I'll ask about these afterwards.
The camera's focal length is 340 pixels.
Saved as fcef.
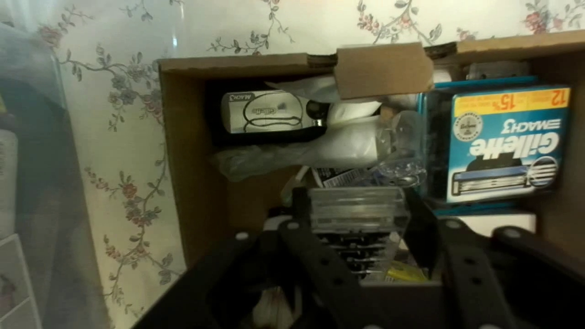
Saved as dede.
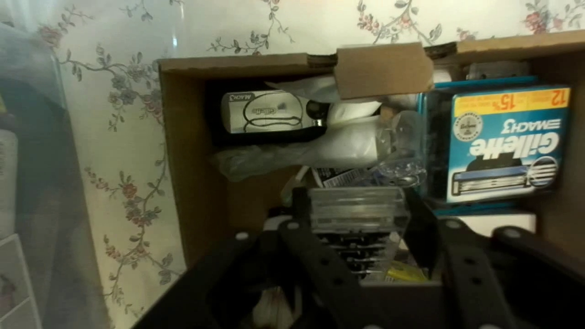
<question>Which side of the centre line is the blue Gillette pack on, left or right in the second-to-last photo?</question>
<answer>right</answer>
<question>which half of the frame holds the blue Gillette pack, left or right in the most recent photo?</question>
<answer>right</answer>
